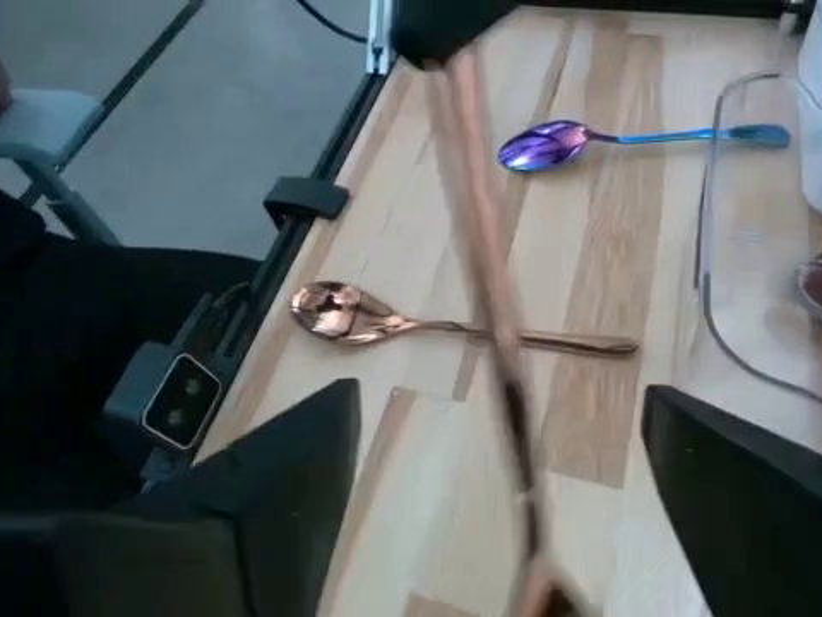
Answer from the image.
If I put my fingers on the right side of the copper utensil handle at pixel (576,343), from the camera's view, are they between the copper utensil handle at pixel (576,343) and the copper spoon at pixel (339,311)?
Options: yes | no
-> no
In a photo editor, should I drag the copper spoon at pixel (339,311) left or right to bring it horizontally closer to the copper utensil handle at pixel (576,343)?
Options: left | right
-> right
